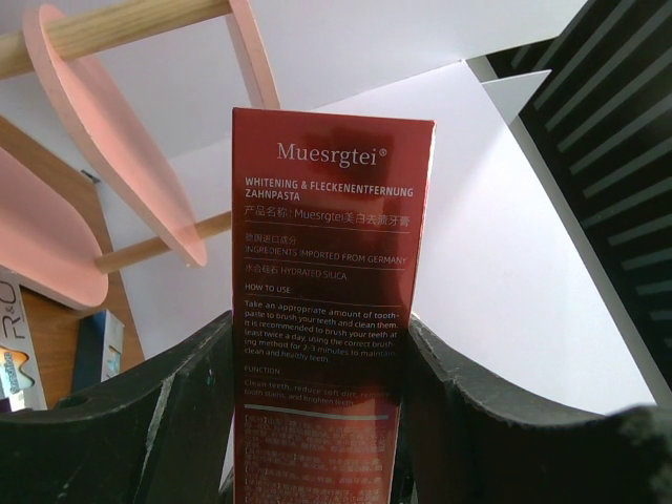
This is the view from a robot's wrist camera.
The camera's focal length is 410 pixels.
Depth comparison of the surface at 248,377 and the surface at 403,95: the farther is the surface at 403,95.
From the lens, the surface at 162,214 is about 489 millimeters away.
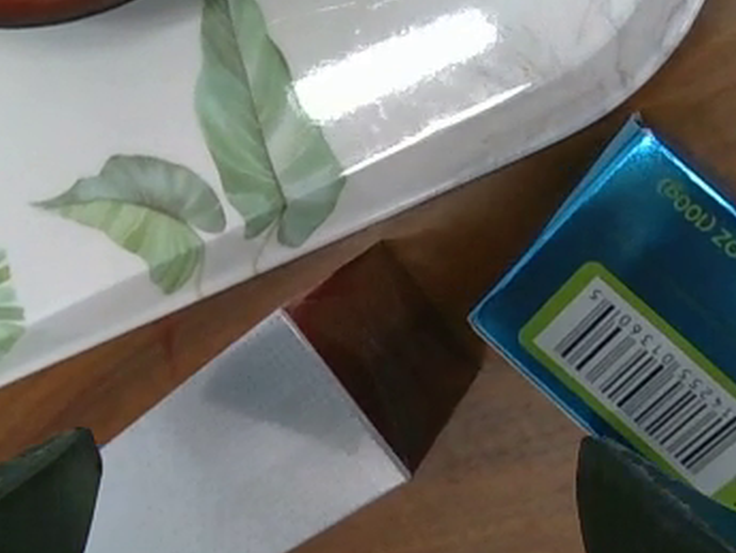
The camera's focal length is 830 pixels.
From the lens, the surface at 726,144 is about 170 millimeters away.
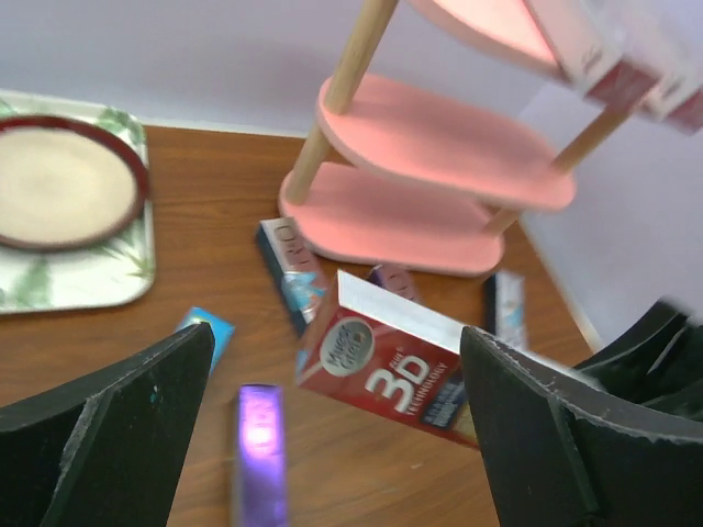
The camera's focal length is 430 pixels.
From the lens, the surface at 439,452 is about 524 millimeters away.
